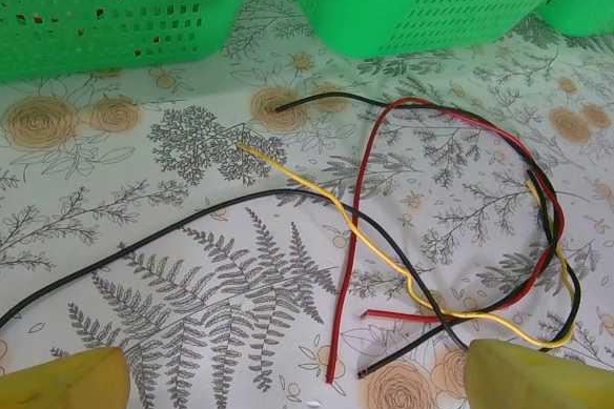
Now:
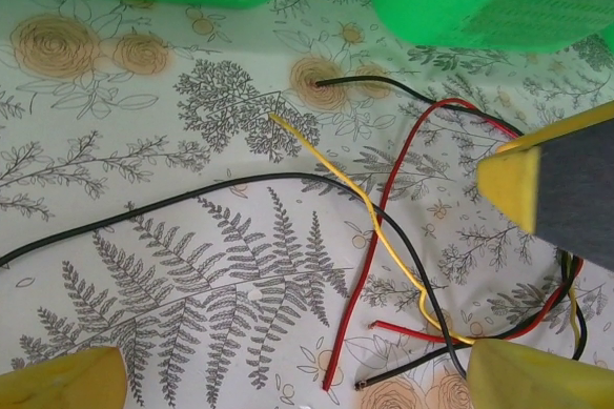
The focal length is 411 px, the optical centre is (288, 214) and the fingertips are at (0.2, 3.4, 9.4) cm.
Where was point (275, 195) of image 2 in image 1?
[253, 213]
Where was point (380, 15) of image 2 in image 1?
[324, 40]
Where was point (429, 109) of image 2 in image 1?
[384, 112]
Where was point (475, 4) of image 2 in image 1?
[403, 12]
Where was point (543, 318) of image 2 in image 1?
[534, 283]
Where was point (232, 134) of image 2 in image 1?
[206, 167]
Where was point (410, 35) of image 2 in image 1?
[354, 51]
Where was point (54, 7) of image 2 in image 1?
[34, 91]
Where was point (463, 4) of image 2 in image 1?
[392, 15]
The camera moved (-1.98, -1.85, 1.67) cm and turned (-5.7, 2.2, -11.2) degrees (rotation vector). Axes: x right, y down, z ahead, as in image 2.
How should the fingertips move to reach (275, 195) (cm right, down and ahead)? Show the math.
In image 1: (253, 213)
Lens distortion: small
Without the rotation = (253, 213) rotated by (5.7, -2.2, 11.2) degrees = (242, 164)
Disparity in x = 242 - 275 = -33 px
Pixels from centre = 242 - 288 = -46 px
Depth = (focal length * move right - pixels from centre * move ahead) / disparity = (411 * (-1.98) - (-46) * 1.67) / (-33) = (-813.78 - (-76.82)) / (-33) = -736.96 / (-33) = 22.3 cm
Right of the camera = (x - centre x) * depth / focal length = (275 - 288) * 22.3 / 411 = -0.7 cm
Down from the camera = (y - centre y) * depth / focal length = (195 - 214) * 22.3 / 411 = -1.0 cm
Offset = (right, down, depth) - fingertips = (-0.7, -1.0, 22.3) - (0.2, 3.4, 9.4) = (-0.9, -4.4, 12.9) cm
Is that point where the fingertips would close? no
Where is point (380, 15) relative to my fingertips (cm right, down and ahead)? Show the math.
In image 1: (324, 40)
Lens distortion: small
Without the rotation = (324, 40) rotated by (5.7, -2.2, 11.2) degrees = (348, 0)
Disparity in x = 348 - 380 = -32 px
Pixels from centre = 348 - 288 = 60 px
Depth = (focal length * move right - pixels from centre * move ahead) / disparity = (411 * (-1.98) - 60 * 1.67) / (-32) = (-813.78 - 100.2) / (-32) = -913.98 / (-32) = 28.6 cm
Right of the camera: about 6.4 cm
Down from the camera: about -14.0 cm
Offset = (right, down, depth) - fingertips = (6.4, -14.0, 28.6) - (0.2, 3.4, 9.4) = (6.2, -17.4, 19.2) cm
Is that point where the fingertips would close? no
